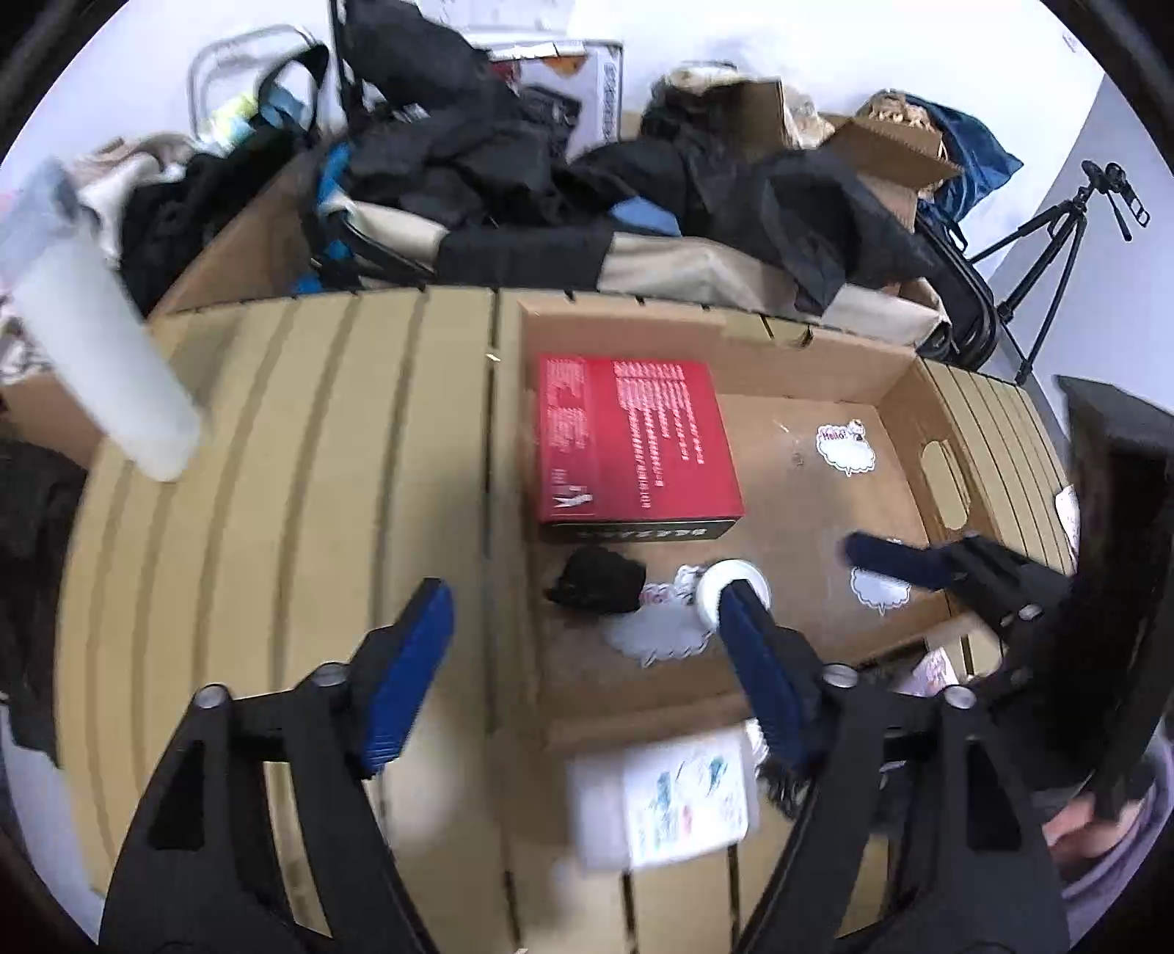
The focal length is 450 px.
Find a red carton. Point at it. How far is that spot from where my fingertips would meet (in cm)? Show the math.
Where the fingertips would meet: at (582, 585), depth ≈ 13.1 cm
Red carton: at (632, 441), depth ≈ 23.4 cm
Ahead = object depth - fingertip depth = 23.4 - 13.1 = 10.3 cm
Right of the fingertips ≈ 2.5 cm
Down from the fingertips ≈ -4.8 cm
Distance = sqrt(ahead^2 + right^2 + down^2) = sqrt(10.3^2 + 2.5^2 + (-4.8)^2) = 11.6 cm
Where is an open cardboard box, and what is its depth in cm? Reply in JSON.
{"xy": [734, 346], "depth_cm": 27.0}
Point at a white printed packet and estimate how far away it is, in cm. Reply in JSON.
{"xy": [661, 800], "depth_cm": 14.6}
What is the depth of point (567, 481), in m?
0.218
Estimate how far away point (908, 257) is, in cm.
33.0
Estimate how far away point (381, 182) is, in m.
0.345
